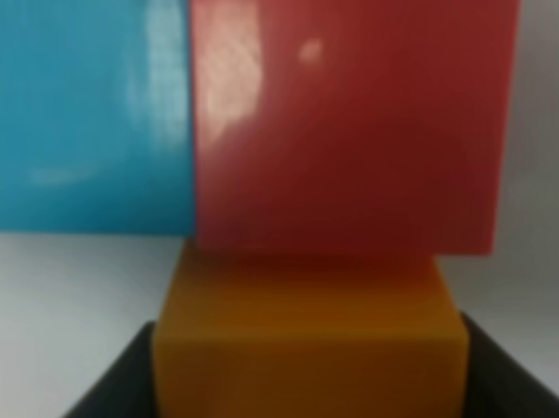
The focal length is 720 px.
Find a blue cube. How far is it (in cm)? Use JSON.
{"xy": [34, 77], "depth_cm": 10.7}
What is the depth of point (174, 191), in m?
0.111
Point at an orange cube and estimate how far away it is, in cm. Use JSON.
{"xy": [311, 360], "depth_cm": 11.0}
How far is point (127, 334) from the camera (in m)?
0.164
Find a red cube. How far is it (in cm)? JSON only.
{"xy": [350, 98], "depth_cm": 10.3}
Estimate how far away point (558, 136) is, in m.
0.139
